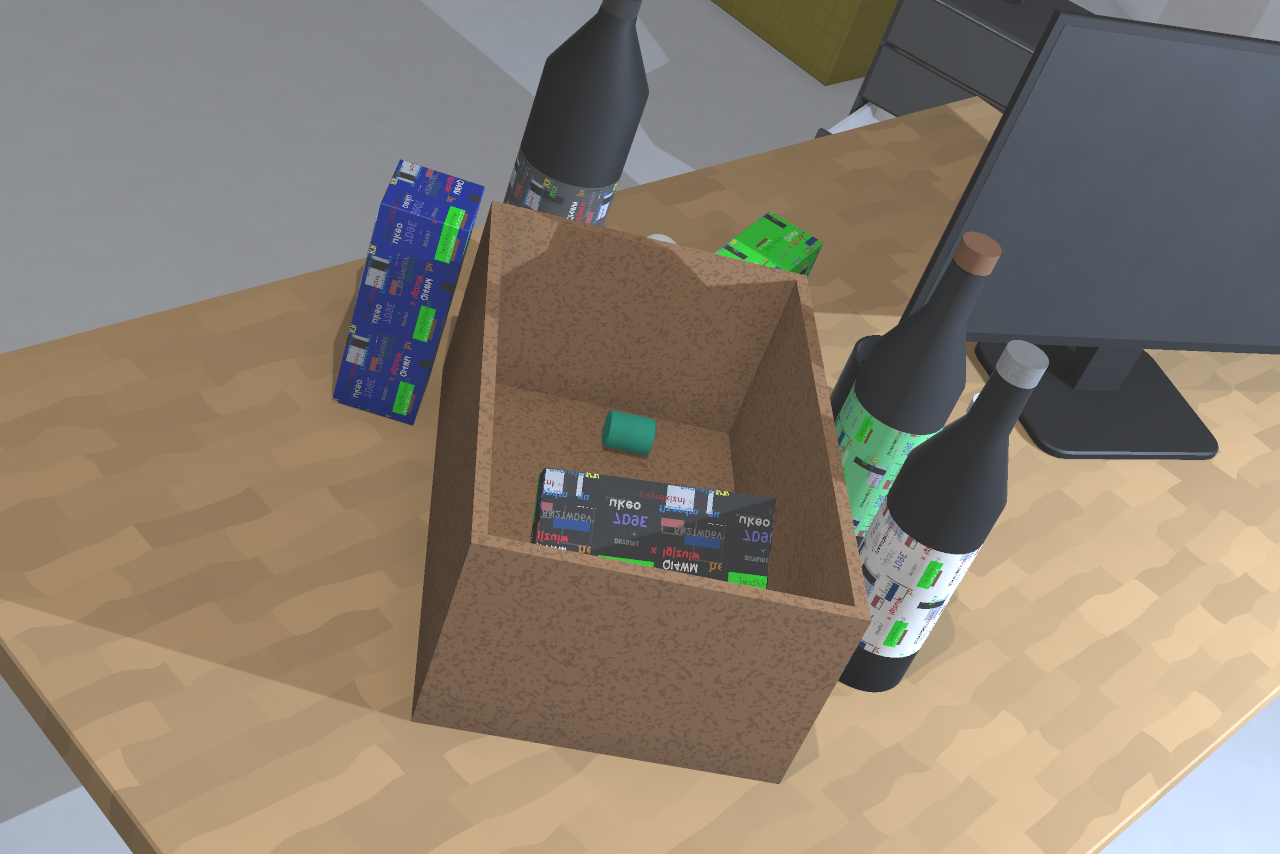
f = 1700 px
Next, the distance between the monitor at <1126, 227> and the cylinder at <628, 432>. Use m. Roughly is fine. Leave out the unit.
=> 0.5
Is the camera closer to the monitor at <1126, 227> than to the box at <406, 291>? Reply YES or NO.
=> NO
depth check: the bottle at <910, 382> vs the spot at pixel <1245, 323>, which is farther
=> spot at pixel <1245, 323>
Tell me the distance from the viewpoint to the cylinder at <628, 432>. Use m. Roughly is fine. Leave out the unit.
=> 1.4
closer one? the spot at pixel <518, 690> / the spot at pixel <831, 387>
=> spot at pixel <518, 690>
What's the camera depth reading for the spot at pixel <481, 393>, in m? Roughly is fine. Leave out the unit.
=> 1.1
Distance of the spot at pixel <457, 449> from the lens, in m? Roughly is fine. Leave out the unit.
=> 1.2
